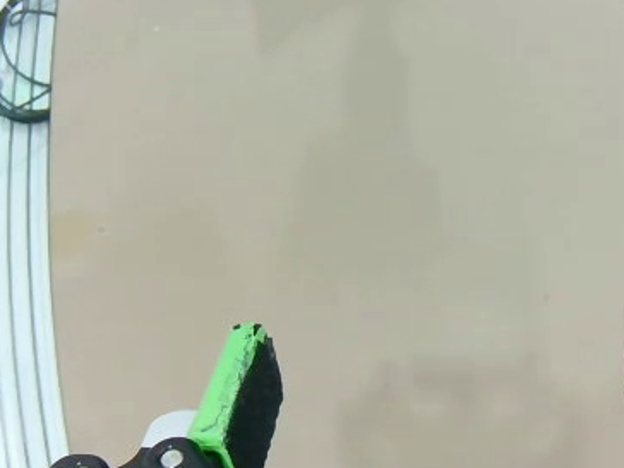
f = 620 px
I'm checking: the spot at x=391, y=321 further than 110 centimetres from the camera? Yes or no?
No
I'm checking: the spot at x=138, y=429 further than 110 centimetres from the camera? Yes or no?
No
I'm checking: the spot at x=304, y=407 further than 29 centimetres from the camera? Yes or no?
Yes
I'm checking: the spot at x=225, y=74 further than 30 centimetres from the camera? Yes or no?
Yes
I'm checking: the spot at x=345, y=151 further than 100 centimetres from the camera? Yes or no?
No
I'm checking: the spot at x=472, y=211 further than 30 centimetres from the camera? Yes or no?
Yes
